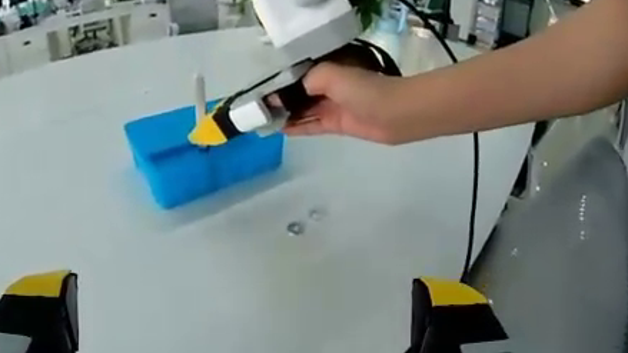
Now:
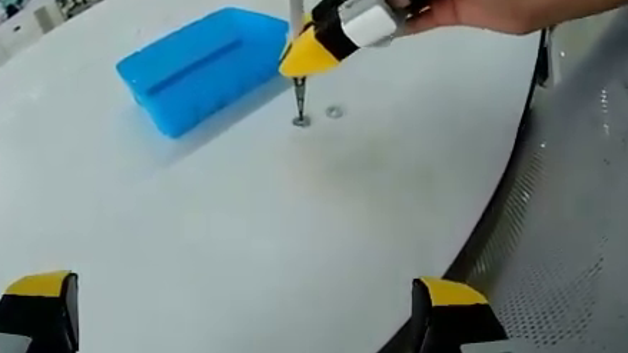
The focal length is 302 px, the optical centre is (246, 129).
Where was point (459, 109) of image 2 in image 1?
[432, 224]
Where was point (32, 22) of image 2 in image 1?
[42, 42]
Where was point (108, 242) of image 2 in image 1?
[88, 289]
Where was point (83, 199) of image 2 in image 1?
[69, 242]
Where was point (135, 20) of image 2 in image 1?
[144, 79]
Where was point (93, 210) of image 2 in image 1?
[77, 256]
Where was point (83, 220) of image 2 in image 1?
[66, 263]
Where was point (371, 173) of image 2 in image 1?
[342, 274]
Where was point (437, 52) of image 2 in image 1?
[420, 168]
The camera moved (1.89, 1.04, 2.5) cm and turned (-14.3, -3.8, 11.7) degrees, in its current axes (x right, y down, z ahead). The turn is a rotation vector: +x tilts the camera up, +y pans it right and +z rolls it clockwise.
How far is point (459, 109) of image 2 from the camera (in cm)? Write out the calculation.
In image 1: (432, 224)
Lens distortion: too large to triangulate
Depth by eye ≈ 23.3 cm
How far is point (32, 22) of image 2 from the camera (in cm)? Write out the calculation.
In image 1: (42, 42)
Lens distortion: too large to triangulate
Depth by eye ≈ 185.7 cm
